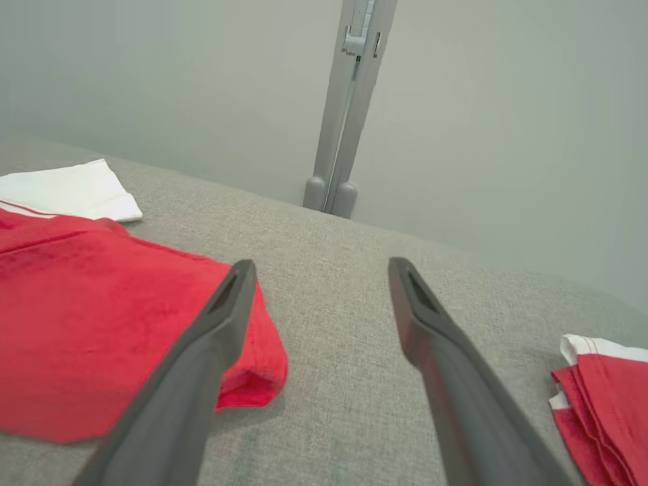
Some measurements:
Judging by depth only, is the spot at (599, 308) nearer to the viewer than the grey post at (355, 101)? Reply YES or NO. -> YES
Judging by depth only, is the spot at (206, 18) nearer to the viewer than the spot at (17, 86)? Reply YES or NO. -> YES
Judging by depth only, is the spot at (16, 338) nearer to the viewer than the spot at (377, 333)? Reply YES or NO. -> YES
